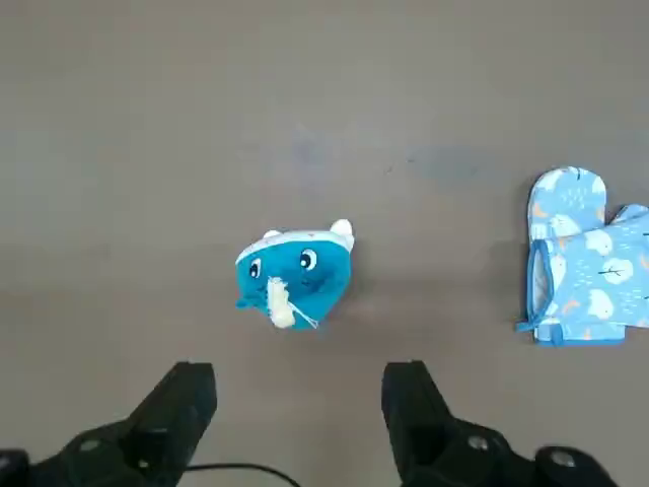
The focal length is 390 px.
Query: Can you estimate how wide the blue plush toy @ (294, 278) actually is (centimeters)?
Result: 13
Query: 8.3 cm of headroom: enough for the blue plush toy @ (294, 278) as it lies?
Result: no
